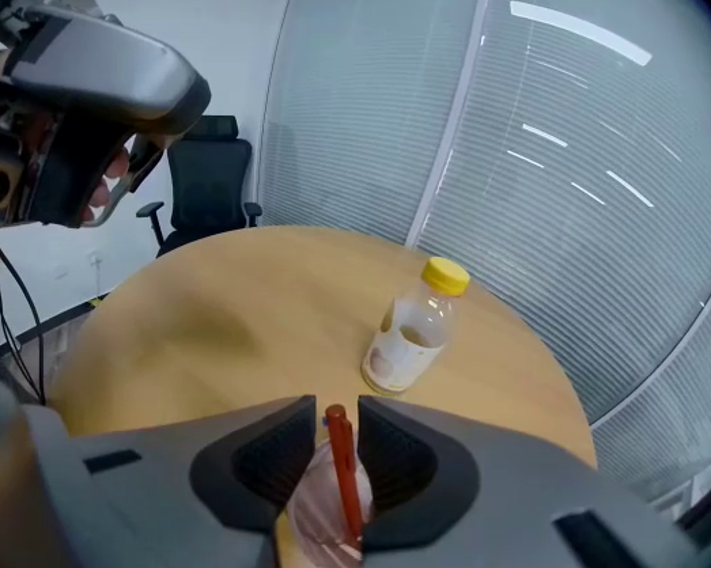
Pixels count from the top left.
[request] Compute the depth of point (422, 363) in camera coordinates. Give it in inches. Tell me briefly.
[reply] In this image, the depth of point (422, 363) is roughly 7.9 inches.
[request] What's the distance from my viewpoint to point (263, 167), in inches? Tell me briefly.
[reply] Point (263, 167) sits 46.3 inches from the camera.
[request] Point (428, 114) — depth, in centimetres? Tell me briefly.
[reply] Point (428, 114) lies at roughly 60.5 centimetres from the camera.
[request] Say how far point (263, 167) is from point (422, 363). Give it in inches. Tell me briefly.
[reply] Between point (263, 167) and point (422, 363), the distance is 57.5 inches.
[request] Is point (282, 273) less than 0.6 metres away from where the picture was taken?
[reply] Yes.
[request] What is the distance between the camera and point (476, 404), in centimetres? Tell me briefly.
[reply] From the viewpoint of this photo, point (476, 404) is 26.6 centimetres away.
